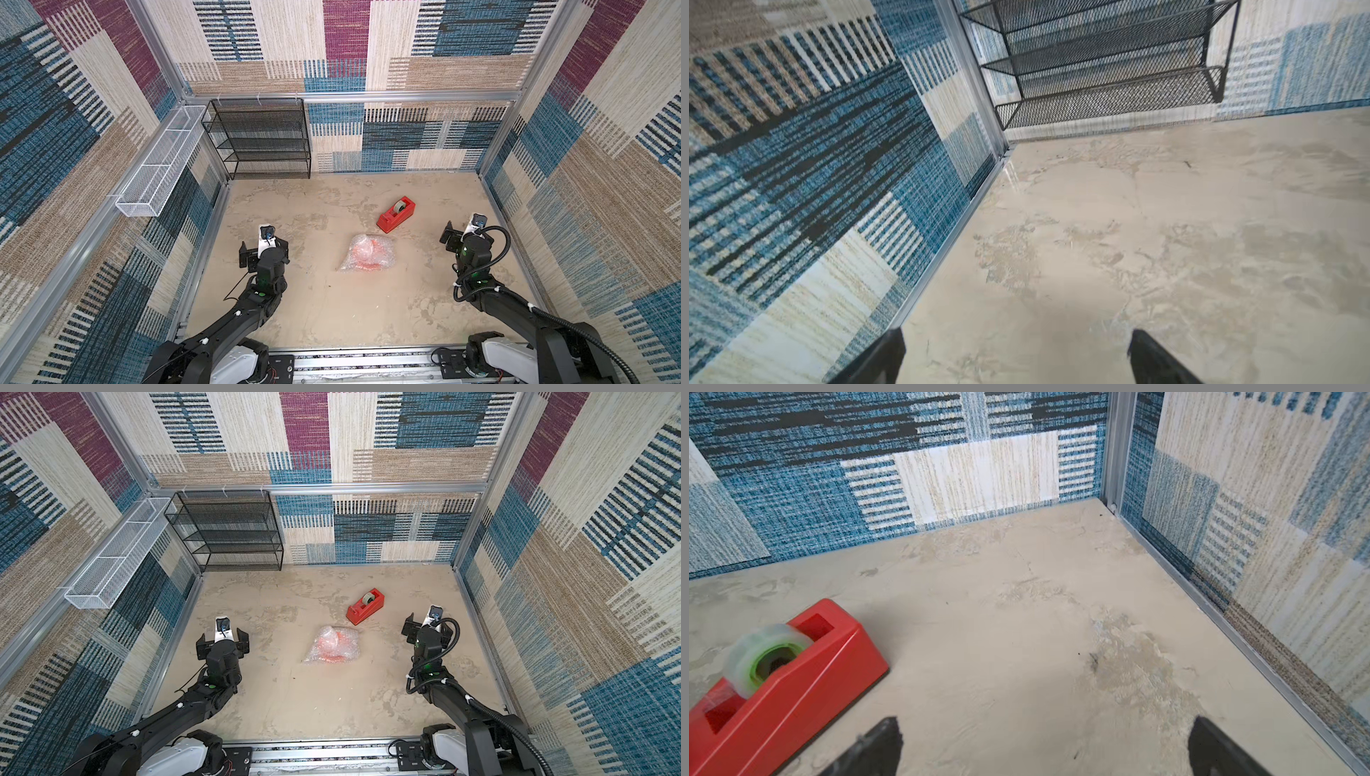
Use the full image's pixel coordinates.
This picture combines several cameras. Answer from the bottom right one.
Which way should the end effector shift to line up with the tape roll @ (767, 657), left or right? Confirmed: left.
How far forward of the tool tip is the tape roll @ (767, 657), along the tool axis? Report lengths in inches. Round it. 4in.
